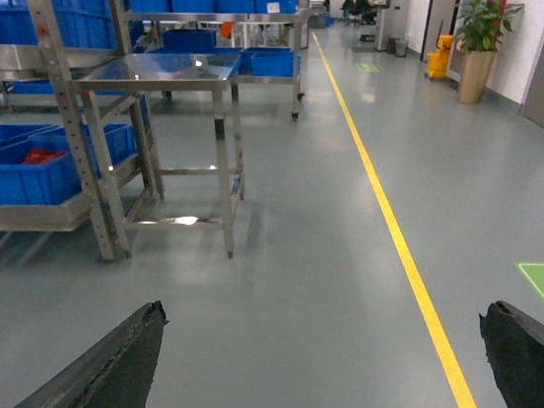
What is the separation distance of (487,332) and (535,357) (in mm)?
18

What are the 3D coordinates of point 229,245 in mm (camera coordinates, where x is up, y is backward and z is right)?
(-190, -1786, -191)

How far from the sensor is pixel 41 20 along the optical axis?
4.316 feet

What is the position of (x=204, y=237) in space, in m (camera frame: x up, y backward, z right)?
(-0.166, -1.979, -0.334)

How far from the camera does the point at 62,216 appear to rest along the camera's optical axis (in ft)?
4.995

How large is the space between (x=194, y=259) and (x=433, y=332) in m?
1.048

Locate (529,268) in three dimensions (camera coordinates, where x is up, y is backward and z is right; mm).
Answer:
(-288, -1712, 1150)

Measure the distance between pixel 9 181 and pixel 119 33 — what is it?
88.8cm

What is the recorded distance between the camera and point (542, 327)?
8.6 centimetres

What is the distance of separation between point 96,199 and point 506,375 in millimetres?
1734

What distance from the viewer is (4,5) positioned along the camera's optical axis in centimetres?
166.3

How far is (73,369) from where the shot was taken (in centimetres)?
7.4

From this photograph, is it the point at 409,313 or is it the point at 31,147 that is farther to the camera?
the point at 31,147

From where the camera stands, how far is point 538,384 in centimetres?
7.9

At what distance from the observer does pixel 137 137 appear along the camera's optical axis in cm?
215.9

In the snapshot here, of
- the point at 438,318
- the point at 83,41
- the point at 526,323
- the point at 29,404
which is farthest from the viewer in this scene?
the point at 83,41

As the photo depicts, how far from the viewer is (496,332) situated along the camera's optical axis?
0.304 ft

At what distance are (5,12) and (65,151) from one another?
1.909ft

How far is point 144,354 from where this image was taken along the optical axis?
8.6 cm

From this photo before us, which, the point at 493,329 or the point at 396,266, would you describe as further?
the point at 396,266

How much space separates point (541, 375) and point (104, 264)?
1.902m

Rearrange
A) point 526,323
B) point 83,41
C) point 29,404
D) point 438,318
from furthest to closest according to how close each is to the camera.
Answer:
point 83,41, point 438,318, point 526,323, point 29,404
